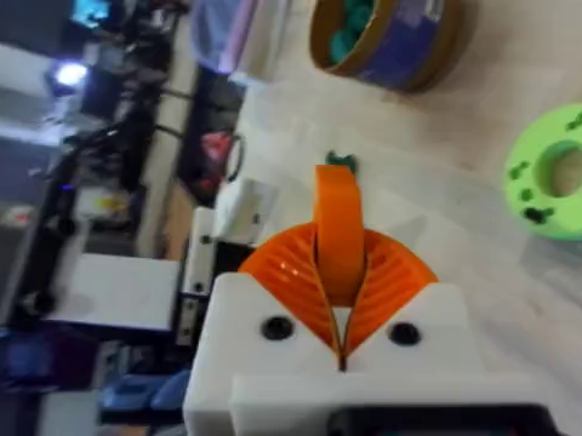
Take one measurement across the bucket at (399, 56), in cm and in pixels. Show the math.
Actual size ≈ 14.9 cm
Opposite edges: (311, 46), (454, 46)
Size in the image = 454 − 311 = 143 px
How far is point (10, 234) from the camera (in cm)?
279.0
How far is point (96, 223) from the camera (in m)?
3.223
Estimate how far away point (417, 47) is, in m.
0.403
